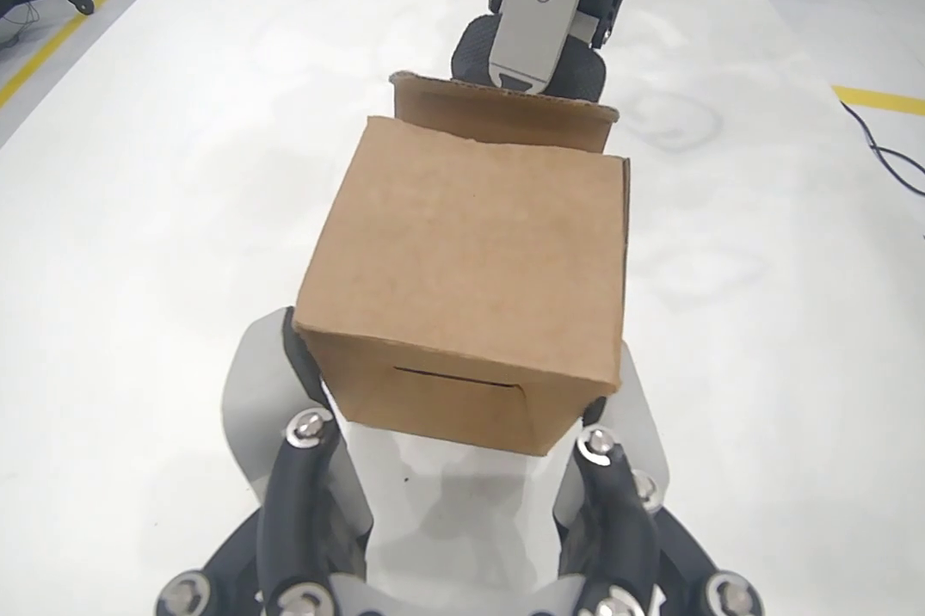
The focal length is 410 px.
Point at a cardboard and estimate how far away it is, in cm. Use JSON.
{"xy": [462, 302], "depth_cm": 9.3}
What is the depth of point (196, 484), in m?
0.156
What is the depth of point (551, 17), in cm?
12.7
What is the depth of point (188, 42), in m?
0.306
